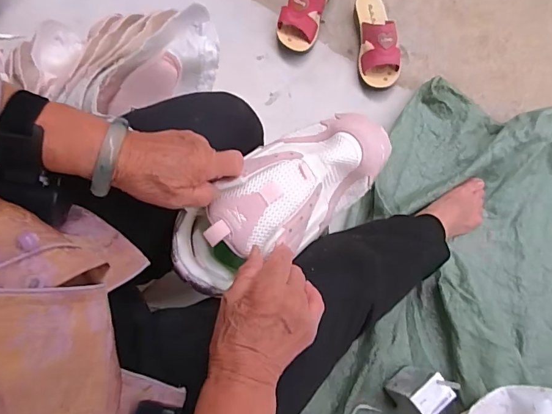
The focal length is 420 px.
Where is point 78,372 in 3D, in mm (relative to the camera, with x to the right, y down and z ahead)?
(-117, 98, 255)

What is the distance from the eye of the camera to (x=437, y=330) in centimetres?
71.1

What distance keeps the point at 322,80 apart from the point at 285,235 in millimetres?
538

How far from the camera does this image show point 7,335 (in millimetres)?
221

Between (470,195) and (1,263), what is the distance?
0.732m

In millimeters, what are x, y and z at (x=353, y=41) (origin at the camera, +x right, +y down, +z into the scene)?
(170, -365, 899)

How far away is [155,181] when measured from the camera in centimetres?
33.8

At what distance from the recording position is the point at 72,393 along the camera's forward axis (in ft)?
0.832

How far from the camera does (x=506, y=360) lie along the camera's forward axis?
2.182 ft

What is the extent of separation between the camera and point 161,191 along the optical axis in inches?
13.52

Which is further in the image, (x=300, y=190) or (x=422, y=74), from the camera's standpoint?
(x=422, y=74)

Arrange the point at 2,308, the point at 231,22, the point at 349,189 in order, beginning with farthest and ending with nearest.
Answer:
1. the point at 231,22
2. the point at 349,189
3. the point at 2,308

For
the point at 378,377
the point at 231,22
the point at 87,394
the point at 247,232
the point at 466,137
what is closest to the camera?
the point at 87,394

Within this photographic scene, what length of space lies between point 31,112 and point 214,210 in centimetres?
16.7

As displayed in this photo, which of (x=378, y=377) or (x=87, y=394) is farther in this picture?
(x=378, y=377)

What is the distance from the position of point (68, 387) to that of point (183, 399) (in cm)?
10.6

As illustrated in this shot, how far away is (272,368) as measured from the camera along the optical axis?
0.321 m

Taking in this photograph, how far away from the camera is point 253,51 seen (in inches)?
34.79

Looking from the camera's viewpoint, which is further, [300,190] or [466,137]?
[466,137]

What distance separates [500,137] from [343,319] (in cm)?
55.5

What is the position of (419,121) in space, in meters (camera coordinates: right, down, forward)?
(0.289, -0.173, 0.823)

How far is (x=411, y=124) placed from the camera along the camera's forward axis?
0.811 m

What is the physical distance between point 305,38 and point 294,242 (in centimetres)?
59.5
